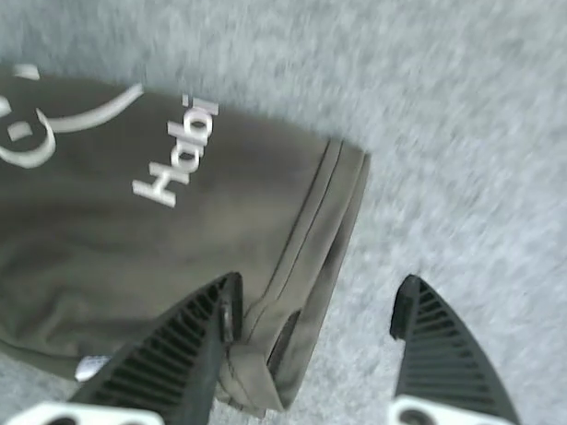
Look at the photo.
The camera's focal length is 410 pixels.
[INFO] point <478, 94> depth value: 8 inches
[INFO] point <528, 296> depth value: 8 inches
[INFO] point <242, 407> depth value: 8 inches
